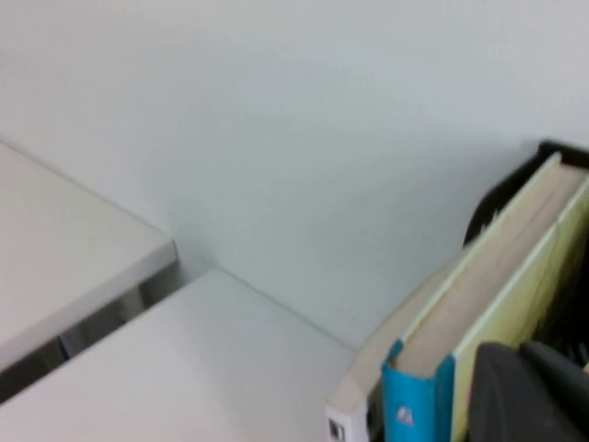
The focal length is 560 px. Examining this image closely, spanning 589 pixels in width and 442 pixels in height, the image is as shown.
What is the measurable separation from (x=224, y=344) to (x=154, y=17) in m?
0.336

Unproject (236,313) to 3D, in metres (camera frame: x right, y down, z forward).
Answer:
(-0.063, 0.090, 0.632)

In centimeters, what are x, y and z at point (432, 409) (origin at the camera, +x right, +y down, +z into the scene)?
(5.1, 6.5, 20.7)

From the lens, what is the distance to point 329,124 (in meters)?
0.450

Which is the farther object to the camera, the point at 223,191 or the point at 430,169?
the point at 223,191

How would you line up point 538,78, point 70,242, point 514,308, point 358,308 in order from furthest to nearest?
1. point 70,242
2. point 358,308
3. point 538,78
4. point 514,308

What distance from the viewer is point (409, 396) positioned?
204 millimetres

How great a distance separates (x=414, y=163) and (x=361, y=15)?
11.0 cm

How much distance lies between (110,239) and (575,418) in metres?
0.736

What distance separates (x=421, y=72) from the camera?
36.9 centimetres

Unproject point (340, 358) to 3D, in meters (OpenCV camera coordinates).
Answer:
(0.048, 0.127, 0.570)

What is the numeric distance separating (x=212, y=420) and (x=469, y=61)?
37.8cm

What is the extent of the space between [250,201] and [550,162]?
334mm

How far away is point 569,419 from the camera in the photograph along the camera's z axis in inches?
3.41

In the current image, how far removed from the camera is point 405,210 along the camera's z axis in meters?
0.442

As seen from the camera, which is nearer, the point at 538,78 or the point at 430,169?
the point at 538,78

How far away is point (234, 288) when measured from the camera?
26.21 inches

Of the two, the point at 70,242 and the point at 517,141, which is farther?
the point at 70,242

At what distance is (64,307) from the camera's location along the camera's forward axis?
0.666 m

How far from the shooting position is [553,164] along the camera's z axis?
0.309 meters

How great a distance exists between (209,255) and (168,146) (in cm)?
15.0

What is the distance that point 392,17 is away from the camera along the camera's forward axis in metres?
0.363

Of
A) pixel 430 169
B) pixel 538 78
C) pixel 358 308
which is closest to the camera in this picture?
pixel 538 78
